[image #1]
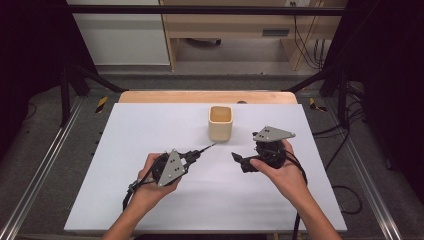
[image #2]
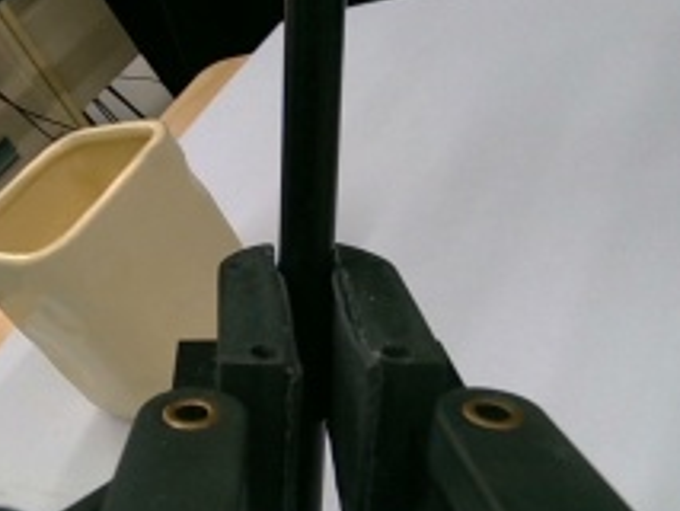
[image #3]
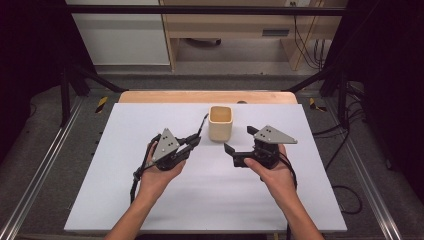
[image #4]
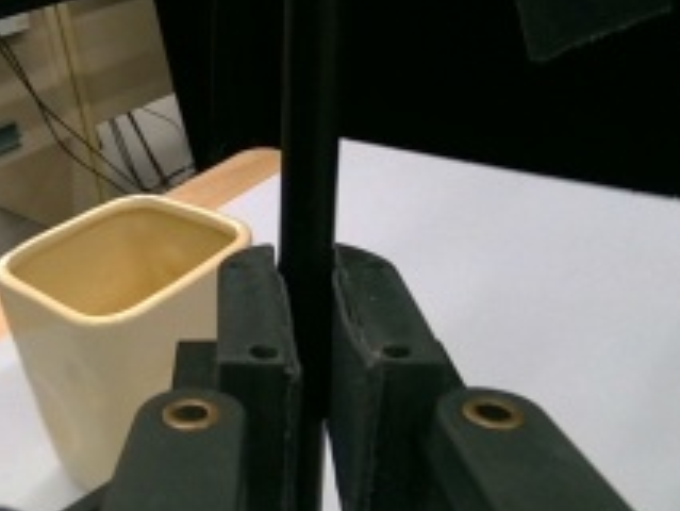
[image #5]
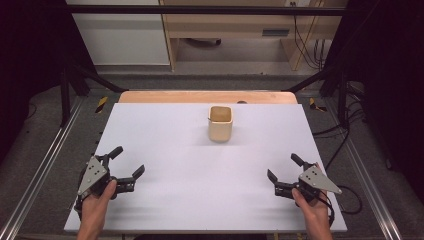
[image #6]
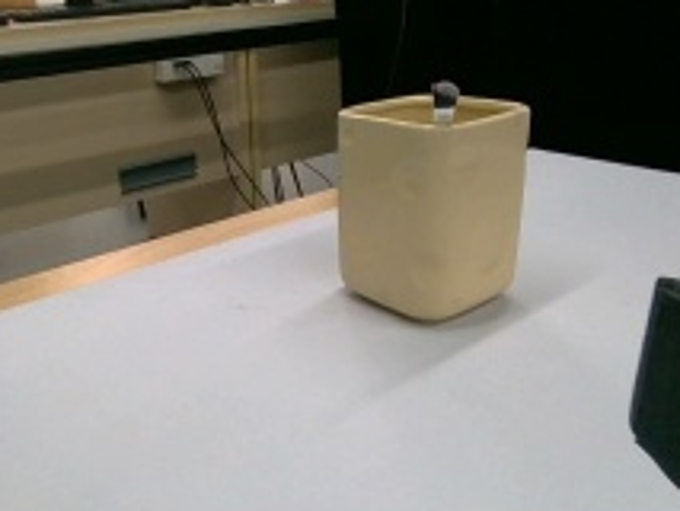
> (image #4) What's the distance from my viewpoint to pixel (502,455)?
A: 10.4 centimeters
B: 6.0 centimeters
B
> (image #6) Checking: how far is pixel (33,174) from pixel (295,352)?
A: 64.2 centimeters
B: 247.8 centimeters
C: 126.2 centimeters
C
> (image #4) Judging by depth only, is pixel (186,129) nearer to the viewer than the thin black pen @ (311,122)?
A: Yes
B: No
B
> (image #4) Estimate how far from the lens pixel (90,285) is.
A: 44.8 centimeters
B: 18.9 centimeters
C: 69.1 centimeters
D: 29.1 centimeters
D
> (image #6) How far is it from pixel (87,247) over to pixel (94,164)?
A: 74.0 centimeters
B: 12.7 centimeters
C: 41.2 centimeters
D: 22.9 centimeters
A
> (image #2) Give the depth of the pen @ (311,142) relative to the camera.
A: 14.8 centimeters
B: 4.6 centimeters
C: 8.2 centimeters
C
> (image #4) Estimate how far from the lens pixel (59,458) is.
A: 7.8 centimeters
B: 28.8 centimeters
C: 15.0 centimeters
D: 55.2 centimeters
B
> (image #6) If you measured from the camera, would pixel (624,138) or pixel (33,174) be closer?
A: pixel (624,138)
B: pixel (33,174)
A
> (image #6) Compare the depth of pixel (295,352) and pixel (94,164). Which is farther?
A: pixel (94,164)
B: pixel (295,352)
A
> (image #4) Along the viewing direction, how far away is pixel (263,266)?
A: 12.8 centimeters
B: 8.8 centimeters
B
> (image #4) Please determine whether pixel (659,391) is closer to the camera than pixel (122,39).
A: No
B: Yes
B
